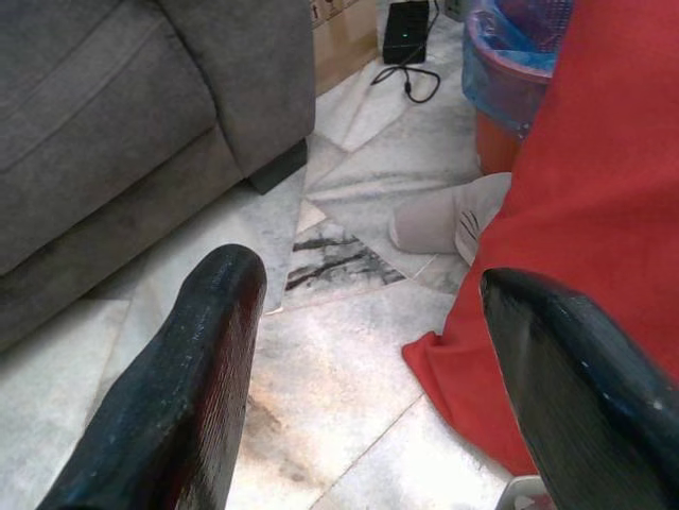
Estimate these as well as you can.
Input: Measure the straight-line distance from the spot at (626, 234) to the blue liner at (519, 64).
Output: About 0.338 m.
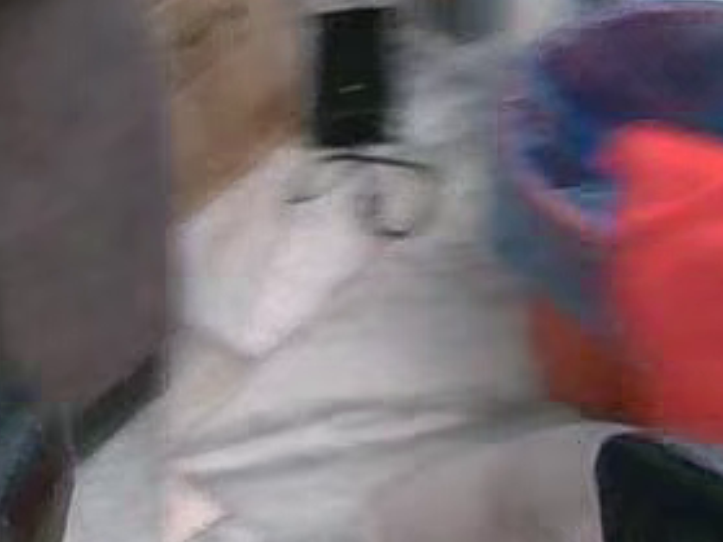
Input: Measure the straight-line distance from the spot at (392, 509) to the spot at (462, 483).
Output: About 0.065 m.
